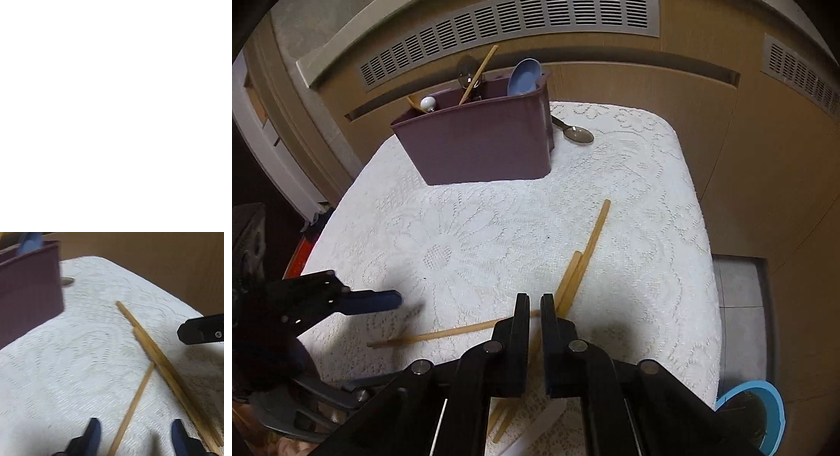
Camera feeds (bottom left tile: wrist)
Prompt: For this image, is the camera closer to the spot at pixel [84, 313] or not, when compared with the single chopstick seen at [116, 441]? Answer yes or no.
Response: No

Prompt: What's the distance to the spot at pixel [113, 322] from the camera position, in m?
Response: About 0.244 m

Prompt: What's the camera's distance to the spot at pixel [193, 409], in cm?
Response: About 15.5 cm

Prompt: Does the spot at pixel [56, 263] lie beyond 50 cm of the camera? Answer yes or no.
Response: No

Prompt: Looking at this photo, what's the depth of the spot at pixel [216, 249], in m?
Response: About 0.626 m

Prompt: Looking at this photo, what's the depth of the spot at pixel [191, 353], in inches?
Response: About 8.2 in

